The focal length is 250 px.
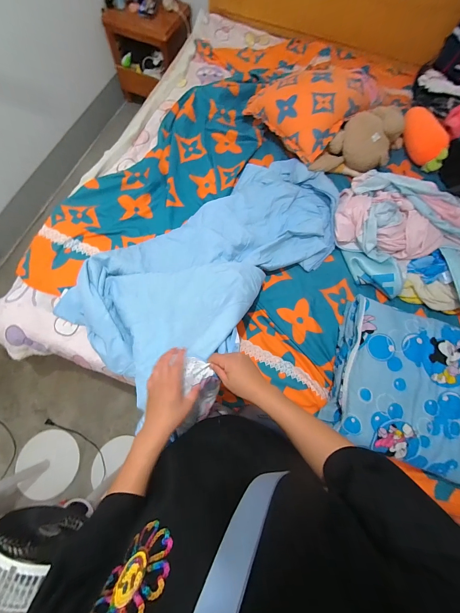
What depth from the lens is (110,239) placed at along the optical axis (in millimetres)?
1003

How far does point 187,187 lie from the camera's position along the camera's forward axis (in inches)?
43.90

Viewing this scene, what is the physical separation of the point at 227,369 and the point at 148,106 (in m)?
1.450

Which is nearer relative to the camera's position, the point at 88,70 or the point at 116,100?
the point at 88,70

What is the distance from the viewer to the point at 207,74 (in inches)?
53.75

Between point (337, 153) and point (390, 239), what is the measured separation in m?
0.482

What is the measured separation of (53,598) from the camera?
0.873 ft

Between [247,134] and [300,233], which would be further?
[247,134]

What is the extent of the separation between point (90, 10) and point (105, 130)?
0.642 metres

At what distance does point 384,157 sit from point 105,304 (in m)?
1.280

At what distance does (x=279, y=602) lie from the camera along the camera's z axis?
0.725 ft

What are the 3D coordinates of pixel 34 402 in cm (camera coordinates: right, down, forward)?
(-103.5, 50.4, 131.5)

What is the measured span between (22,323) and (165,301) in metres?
0.570

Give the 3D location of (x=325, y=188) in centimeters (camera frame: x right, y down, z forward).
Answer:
(41.3, -51.3, 108.2)

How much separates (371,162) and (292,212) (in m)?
0.394

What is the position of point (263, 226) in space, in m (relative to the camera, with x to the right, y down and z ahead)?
(0.138, -0.335, 1.034)

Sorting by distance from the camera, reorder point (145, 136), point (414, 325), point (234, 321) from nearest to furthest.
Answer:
point (234, 321)
point (414, 325)
point (145, 136)

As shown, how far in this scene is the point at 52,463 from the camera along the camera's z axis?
4.053 feet

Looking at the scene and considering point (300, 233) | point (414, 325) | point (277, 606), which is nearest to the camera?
point (277, 606)

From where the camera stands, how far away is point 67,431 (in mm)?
1283

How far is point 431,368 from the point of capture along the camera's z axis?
0.786 m

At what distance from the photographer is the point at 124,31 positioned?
161.9cm

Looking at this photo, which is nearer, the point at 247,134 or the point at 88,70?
the point at 247,134
